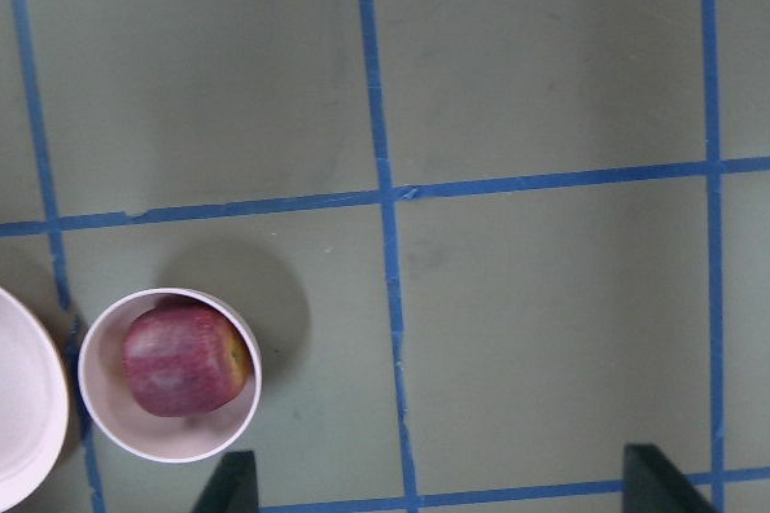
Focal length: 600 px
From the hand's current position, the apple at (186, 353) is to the left.
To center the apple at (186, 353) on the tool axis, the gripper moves 146 mm left and 35 mm down.
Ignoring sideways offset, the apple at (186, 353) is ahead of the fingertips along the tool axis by 223 mm.
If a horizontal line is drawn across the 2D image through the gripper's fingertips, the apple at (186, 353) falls above it.
